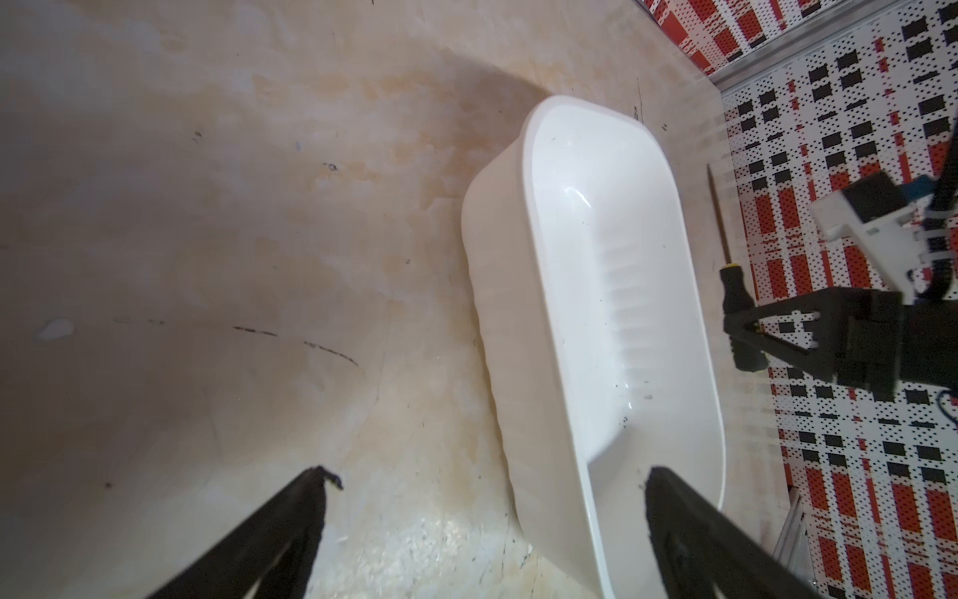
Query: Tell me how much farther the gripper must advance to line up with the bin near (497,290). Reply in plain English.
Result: Around 8.9 cm to go.
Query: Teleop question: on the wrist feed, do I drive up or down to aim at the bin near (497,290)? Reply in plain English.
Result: Go up to aim at the bin near (497,290).
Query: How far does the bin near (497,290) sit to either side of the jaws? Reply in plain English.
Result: 0.8 cm right.
